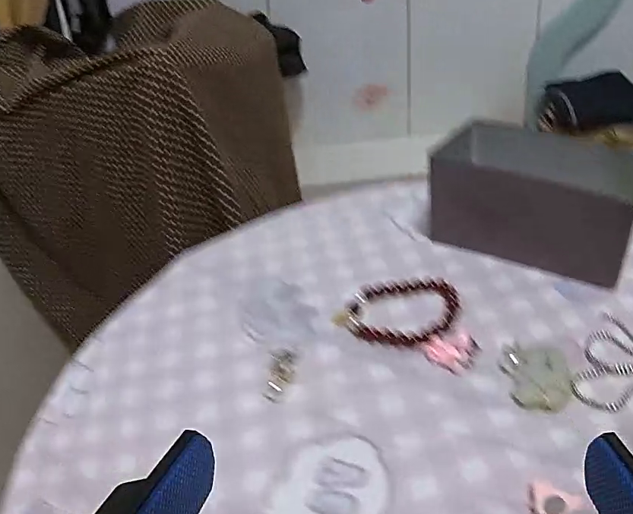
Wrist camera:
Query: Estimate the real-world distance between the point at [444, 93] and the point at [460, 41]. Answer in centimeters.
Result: 17.3 centimeters
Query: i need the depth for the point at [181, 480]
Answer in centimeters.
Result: 9.2 centimeters
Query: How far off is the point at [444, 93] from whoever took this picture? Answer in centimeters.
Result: 133.2 centimeters
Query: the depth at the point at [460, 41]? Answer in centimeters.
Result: 123.8 centimeters
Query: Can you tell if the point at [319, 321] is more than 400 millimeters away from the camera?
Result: No
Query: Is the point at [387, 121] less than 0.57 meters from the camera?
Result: No
